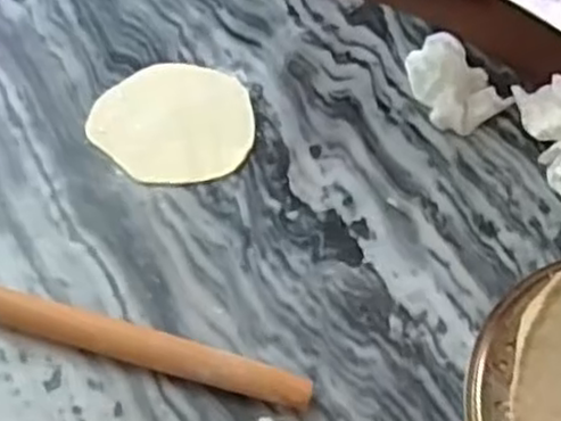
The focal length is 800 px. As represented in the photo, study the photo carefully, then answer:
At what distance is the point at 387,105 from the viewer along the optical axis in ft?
2.259

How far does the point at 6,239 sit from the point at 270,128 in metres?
0.229

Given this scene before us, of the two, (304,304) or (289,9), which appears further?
(289,9)

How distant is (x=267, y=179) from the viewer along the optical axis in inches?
25.10

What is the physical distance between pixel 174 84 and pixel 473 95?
0.251 metres

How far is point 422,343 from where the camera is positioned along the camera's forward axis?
565 mm

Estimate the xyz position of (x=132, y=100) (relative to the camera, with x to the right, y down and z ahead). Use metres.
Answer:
(-0.123, -0.091, 0.671)

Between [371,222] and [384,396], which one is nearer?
[384,396]

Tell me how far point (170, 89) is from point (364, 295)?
24.5 centimetres

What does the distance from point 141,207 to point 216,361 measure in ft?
0.502

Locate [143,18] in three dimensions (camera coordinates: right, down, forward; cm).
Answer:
(-12.3, -17.1, 73.0)

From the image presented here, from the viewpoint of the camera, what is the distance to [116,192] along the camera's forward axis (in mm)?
617

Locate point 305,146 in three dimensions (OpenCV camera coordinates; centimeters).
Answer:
(2.0, -5.2, 65.8)

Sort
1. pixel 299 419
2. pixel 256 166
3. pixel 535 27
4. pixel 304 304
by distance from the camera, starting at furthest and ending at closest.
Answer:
pixel 535 27 > pixel 256 166 > pixel 304 304 > pixel 299 419

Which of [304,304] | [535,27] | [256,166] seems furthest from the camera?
[535,27]

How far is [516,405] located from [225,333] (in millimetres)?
206

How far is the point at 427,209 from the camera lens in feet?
2.075

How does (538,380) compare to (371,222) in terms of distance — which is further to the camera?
(371,222)

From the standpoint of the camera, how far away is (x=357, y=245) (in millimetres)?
607

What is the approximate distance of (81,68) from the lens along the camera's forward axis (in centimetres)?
69.2

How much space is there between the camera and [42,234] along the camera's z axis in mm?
594

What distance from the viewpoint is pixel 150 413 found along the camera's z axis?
0.518m

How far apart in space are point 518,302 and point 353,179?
159 mm
